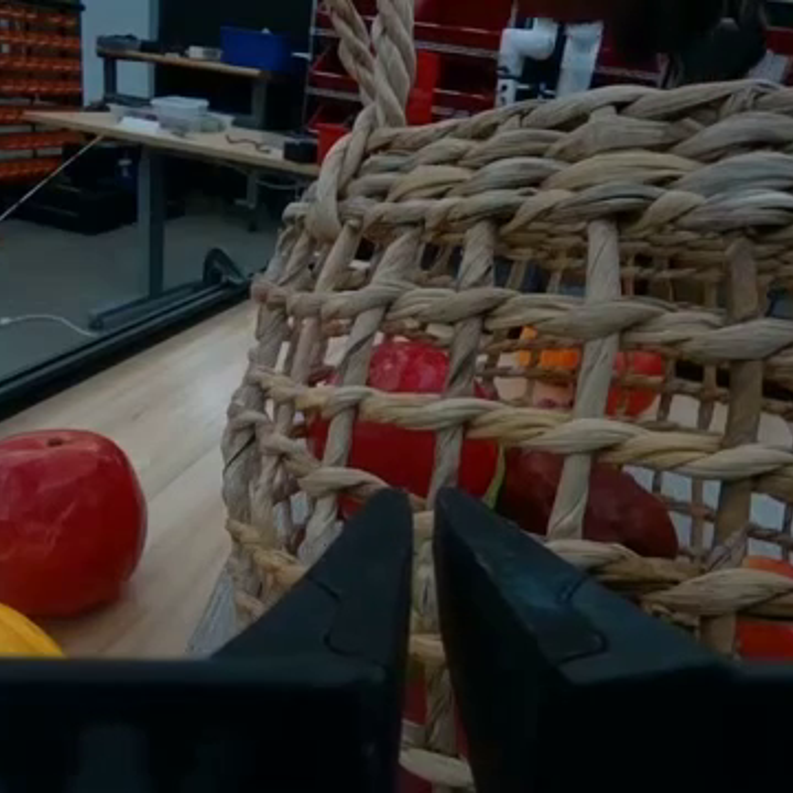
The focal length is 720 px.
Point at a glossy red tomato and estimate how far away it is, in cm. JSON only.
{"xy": [49, 516], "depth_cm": 29.6}
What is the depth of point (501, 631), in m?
0.073
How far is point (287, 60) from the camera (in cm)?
376.2
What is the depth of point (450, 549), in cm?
9.2
